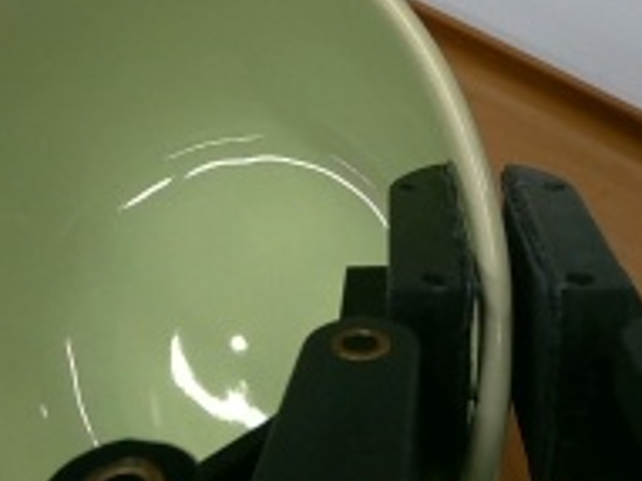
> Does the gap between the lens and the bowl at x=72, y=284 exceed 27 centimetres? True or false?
False
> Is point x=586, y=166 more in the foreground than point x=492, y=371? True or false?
False
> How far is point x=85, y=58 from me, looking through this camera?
11.1 centimetres
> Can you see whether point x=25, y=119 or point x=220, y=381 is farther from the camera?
Point x=220, y=381
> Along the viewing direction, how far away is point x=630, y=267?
18.9 centimetres
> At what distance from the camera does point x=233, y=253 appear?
15.3 centimetres
